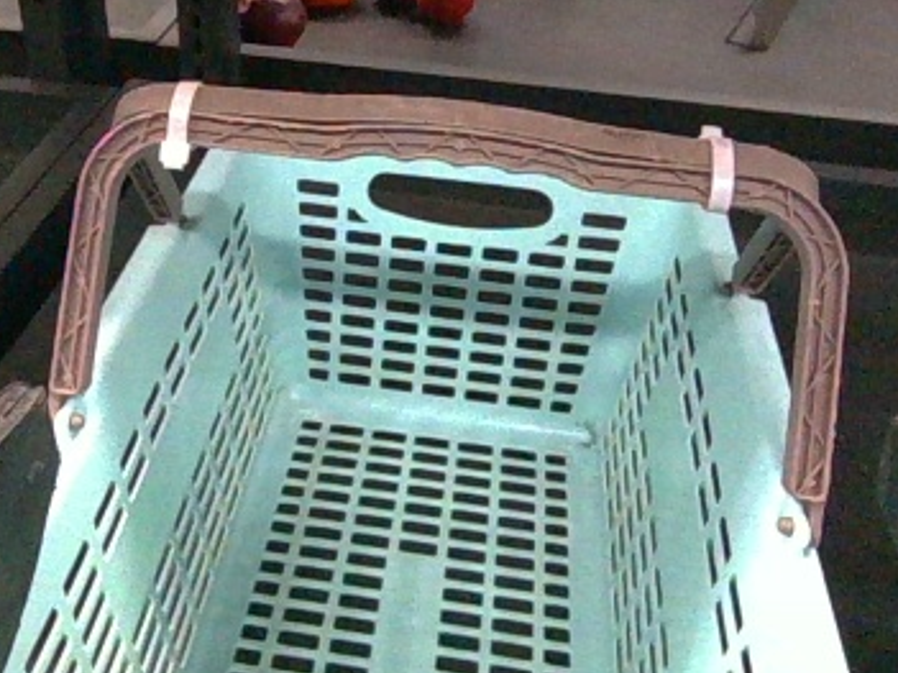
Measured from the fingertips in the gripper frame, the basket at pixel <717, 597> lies 12.8 centimeters to the right, 26.6 centimeters down and 19.0 centimeters forward.
